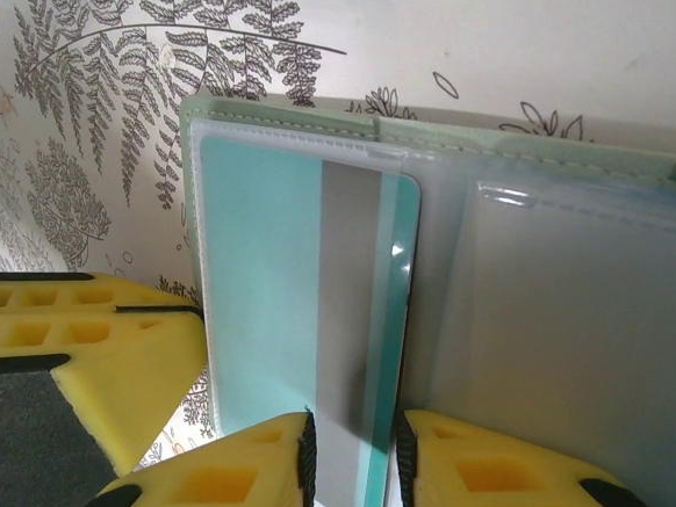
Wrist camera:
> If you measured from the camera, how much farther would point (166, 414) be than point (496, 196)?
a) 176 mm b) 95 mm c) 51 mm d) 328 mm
c
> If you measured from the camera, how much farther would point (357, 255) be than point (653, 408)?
23 mm
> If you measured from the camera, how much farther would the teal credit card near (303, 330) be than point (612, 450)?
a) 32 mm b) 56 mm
a
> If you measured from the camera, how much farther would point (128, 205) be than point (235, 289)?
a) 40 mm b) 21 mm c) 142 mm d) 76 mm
a
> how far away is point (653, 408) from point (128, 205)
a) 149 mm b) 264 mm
a
